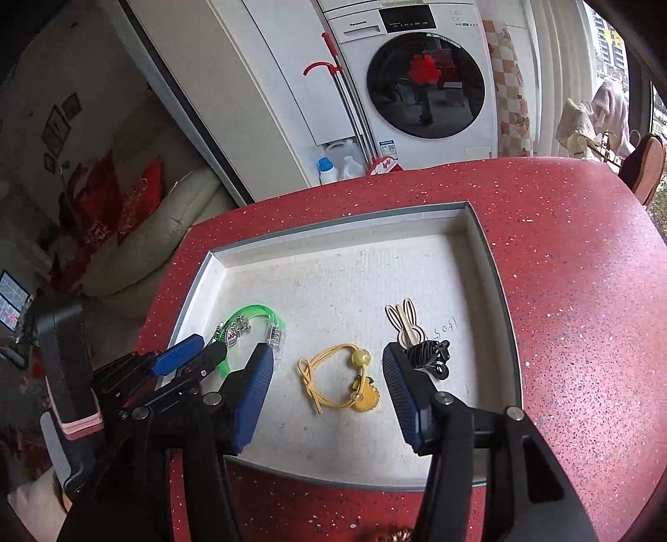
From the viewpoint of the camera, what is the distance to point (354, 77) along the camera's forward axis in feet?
2.500

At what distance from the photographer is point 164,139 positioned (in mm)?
1003

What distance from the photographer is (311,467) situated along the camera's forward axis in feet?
0.487

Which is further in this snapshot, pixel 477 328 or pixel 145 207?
pixel 145 207

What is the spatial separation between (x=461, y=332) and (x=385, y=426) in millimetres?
85

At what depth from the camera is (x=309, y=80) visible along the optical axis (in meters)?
0.819

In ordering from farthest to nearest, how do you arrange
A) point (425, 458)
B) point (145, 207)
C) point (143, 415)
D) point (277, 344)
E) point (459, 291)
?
point (145, 207), point (277, 344), point (459, 291), point (425, 458), point (143, 415)

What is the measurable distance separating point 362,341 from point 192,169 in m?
1.242

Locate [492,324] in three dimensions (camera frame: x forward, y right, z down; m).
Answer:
(0.152, 0.117, 0.028)

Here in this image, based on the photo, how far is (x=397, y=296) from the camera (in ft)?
0.668

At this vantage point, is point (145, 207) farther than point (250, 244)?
Yes

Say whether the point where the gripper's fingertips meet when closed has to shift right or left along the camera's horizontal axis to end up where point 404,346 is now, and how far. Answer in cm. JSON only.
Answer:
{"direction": "right", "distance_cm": 5.5}

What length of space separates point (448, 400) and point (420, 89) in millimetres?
1116

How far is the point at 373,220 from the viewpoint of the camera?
227 mm

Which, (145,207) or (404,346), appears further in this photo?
(145,207)

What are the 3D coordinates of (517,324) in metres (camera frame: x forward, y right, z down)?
(0.153, 0.144, 0.030)

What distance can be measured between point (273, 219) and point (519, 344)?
327 mm

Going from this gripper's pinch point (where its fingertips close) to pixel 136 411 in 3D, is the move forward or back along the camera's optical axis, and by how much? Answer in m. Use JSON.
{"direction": "back", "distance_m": 0.065}

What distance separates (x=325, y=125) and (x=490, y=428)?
1221mm

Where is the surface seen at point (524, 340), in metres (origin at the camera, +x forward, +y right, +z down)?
(0.145, 0.146, 0.041)

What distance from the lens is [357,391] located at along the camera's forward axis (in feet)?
0.529

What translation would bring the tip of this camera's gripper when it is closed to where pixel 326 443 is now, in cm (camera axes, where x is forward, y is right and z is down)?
(2.6, -0.1, 7.4)

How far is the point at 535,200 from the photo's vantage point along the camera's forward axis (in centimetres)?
20.3

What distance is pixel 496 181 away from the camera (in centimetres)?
24.1

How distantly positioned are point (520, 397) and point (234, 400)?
14.1cm

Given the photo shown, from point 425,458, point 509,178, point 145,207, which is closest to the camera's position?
point 425,458

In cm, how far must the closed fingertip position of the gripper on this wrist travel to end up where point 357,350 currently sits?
5.3
